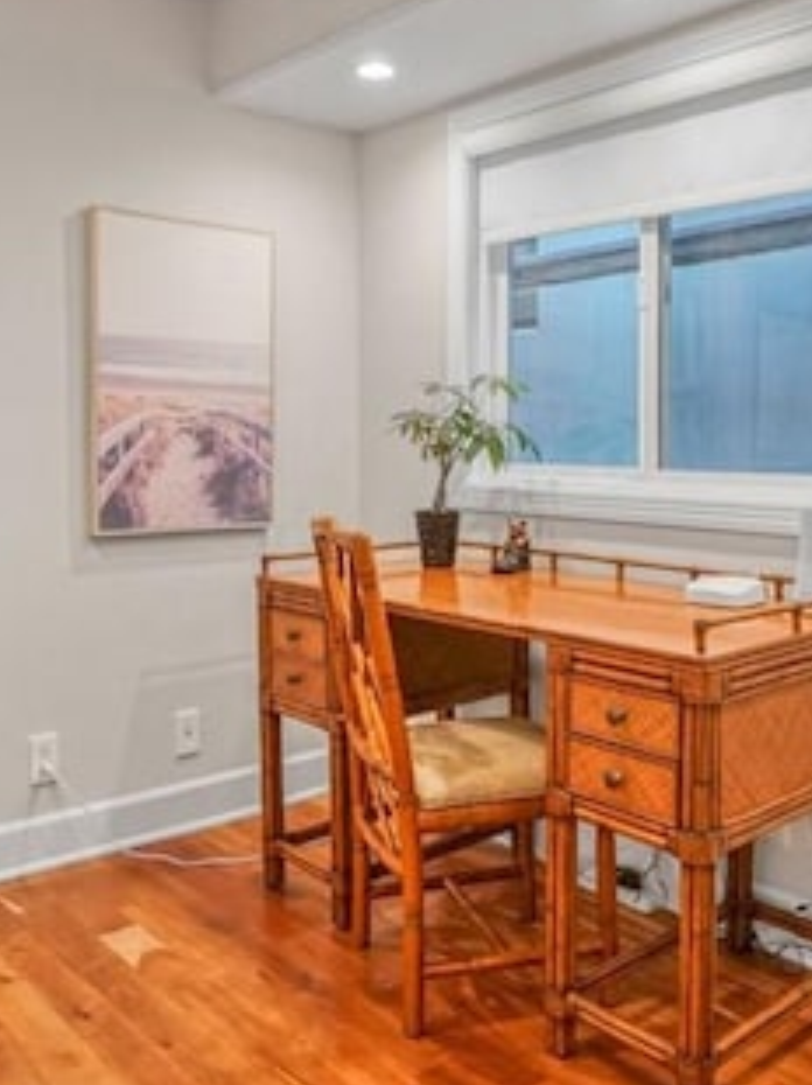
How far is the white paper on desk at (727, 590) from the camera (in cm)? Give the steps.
Endpoints: (684, 590), (769, 590)
True size ~ 17.3 cm
Apparent size = 769 - 684 = 85 px
Focal length ~ 1100 px
Depth = focal length * true size / apparent size = 1100 * 17.3 / 85 = 223.9 cm
